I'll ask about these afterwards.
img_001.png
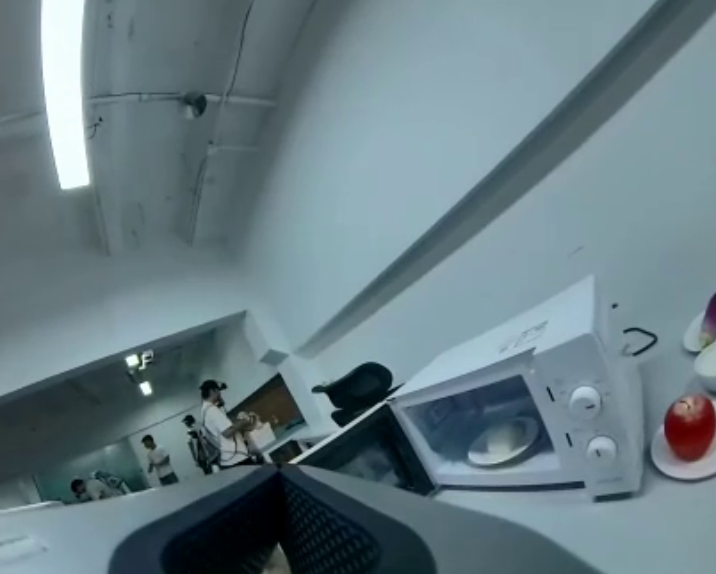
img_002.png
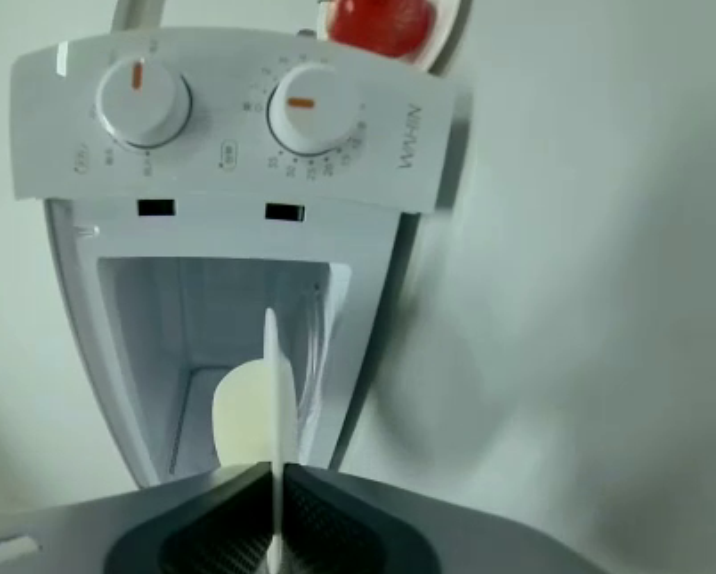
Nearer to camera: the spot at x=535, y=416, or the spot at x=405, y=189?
the spot at x=535, y=416
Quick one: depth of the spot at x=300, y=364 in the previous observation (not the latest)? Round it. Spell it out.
two hundred fifty-three centimetres
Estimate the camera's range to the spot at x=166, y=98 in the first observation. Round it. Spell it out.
one hundred thirty-one centimetres
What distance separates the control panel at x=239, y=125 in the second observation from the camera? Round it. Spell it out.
eleven centimetres
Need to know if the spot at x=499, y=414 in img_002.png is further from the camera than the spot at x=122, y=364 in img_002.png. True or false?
false
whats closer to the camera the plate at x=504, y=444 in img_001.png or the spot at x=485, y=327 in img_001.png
the plate at x=504, y=444 in img_001.png
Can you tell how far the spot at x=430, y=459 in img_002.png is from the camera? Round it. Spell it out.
seventeen centimetres
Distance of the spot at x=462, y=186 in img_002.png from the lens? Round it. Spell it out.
eighteen centimetres
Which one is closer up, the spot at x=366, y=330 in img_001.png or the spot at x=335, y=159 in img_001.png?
the spot at x=335, y=159 in img_001.png
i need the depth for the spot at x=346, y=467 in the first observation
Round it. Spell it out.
forty-seven centimetres
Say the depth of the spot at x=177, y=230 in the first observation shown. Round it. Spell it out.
two hundred fifty-nine centimetres
